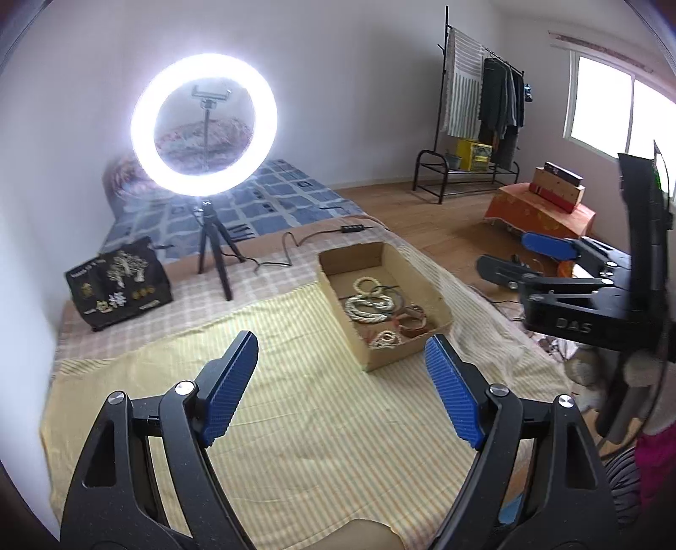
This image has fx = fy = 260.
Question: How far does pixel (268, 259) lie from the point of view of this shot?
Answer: About 24.5 inches

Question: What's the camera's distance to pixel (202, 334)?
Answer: About 16.5 inches

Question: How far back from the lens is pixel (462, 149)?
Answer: About 76.7 inches

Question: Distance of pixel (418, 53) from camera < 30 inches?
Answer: No

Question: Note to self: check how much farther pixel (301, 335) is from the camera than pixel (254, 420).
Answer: About 5.2 inches

